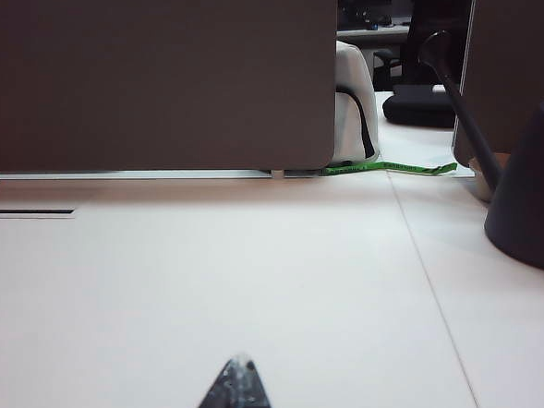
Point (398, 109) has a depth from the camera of 107.3 cm.
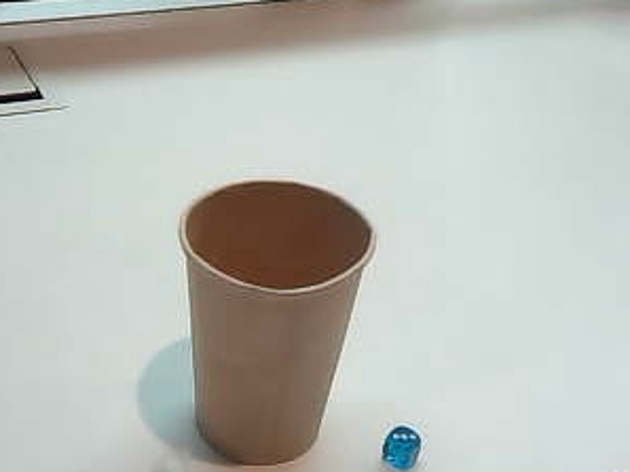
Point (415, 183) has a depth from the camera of 59.8 cm.
